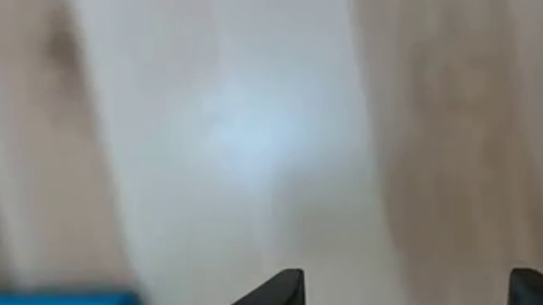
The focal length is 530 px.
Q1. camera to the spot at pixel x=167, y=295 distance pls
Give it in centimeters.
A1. 18.2 centimeters.

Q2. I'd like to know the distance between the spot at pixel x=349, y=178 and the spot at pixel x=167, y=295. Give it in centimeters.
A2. 7.3 centimeters.

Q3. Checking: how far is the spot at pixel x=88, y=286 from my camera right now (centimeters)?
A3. 18.8 centimeters.

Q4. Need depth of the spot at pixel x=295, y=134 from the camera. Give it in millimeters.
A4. 168 millimeters.

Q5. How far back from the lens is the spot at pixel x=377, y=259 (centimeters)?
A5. 16.3 centimeters.

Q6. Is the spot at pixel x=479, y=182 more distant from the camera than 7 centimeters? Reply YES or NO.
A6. YES.

